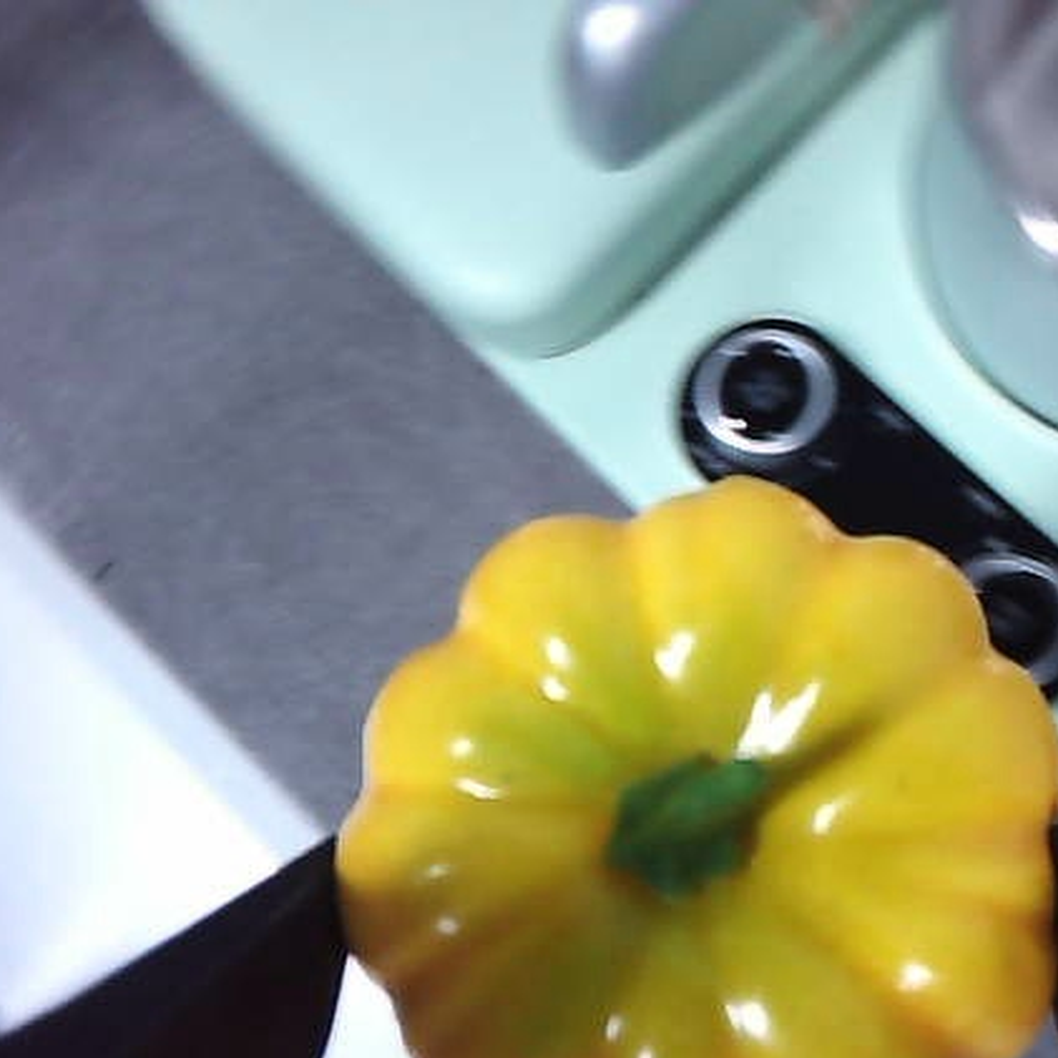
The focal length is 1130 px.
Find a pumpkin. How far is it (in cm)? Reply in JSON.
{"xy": [702, 838], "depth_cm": 10.8}
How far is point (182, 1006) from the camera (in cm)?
8.7
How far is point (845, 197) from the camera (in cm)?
31.2
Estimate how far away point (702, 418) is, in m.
0.30
